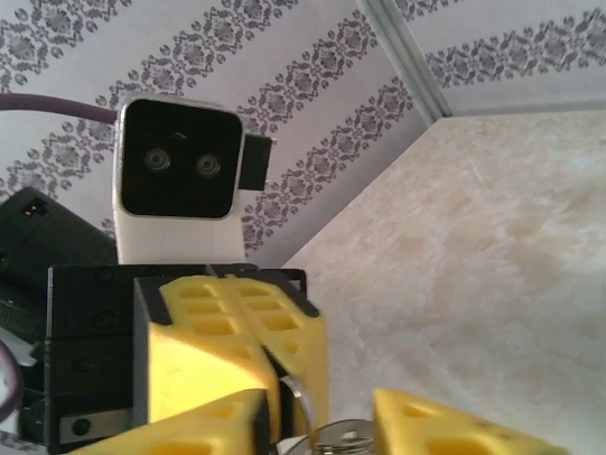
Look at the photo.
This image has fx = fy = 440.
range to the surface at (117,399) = 0.157 m
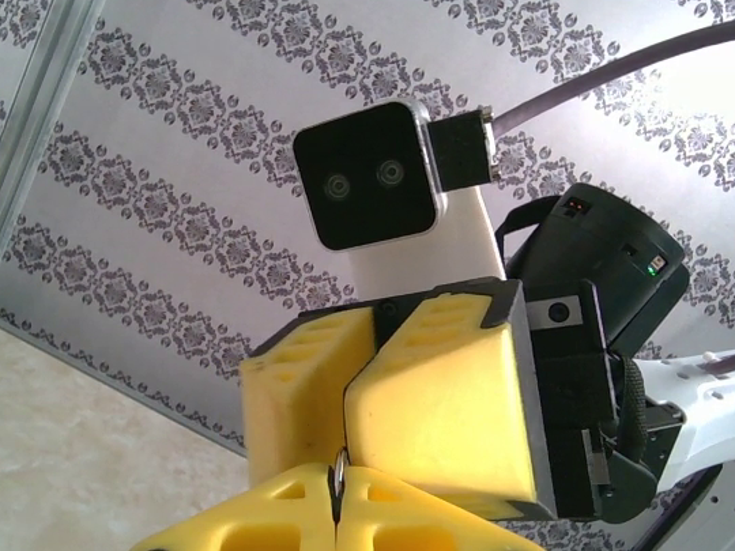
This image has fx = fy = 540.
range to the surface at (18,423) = 0.494 m
